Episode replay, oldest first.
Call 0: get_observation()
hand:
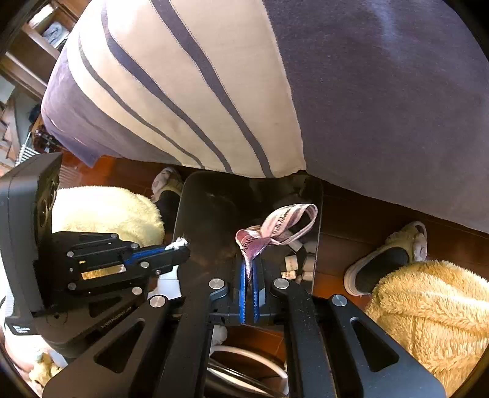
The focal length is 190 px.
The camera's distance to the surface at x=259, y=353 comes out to 36.1 cm.
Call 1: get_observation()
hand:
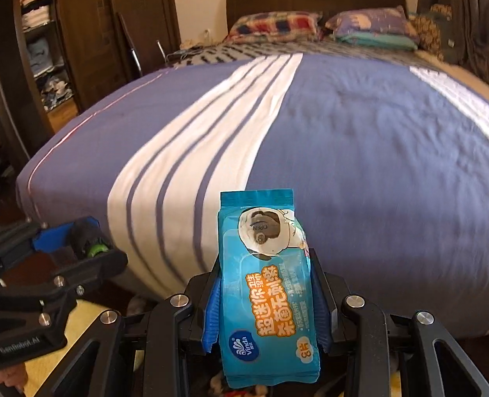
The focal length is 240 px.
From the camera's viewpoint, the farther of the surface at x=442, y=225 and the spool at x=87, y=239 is the surface at x=442, y=225.
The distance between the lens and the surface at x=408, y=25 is 104.2 cm.
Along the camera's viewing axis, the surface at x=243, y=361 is 8.1 cm out.
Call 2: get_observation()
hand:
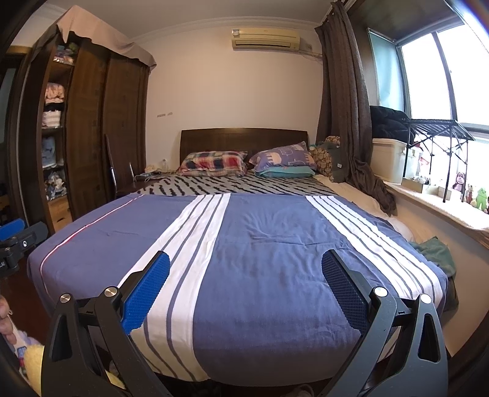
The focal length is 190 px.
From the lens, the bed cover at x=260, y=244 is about 55.3 cm away.
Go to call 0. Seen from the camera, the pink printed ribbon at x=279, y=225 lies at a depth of 12.4 cm.
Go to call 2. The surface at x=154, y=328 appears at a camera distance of 27.2 cm.
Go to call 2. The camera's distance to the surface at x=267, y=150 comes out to 188.1 cm.
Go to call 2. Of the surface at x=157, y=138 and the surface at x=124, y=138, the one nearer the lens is the surface at x=124, y=138.
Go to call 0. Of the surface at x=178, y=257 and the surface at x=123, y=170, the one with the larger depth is the surface at x=123, y=170.
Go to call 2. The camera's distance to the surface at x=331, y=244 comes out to 55.0 cm.
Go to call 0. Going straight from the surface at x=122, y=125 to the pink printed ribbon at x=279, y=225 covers 21.4 cm.
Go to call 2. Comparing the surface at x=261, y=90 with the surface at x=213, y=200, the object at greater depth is the surface at x=261, y=90.
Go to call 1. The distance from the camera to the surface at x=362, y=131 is 29.7 cm.
